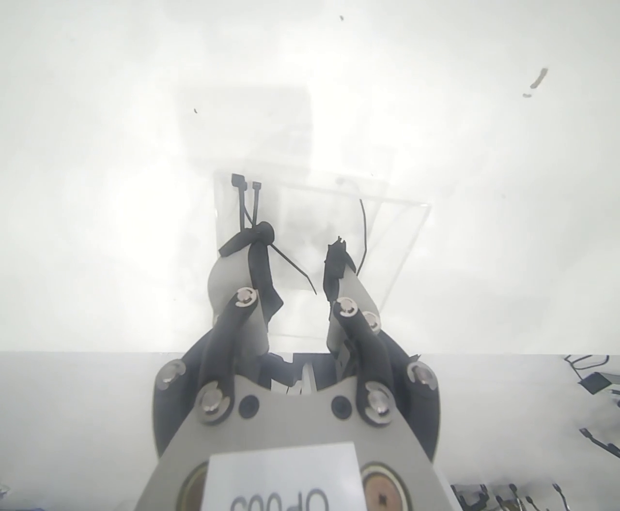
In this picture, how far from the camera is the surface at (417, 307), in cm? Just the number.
18.1
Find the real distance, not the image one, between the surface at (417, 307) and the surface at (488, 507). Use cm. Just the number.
454.9
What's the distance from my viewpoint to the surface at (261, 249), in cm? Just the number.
12.5
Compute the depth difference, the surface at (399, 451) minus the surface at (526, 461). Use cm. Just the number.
-191.0
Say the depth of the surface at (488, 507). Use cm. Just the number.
265.3
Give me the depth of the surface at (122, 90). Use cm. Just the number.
10.9
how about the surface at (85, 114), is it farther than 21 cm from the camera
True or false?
False.
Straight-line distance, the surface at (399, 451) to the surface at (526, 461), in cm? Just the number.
335.7
